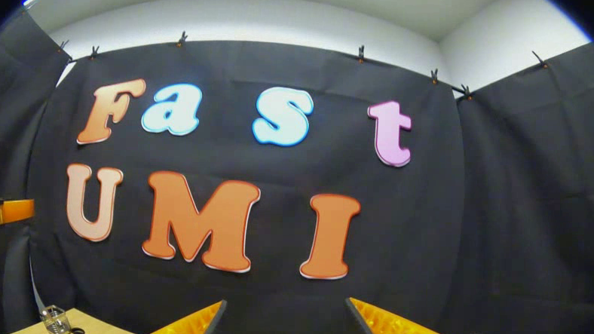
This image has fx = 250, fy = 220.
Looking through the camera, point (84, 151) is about 21 inches away.
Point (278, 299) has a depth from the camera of 22 inches.
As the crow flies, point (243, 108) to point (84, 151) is 21 inches.
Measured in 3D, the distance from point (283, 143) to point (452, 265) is 24 inches.
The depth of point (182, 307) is 20 inches.
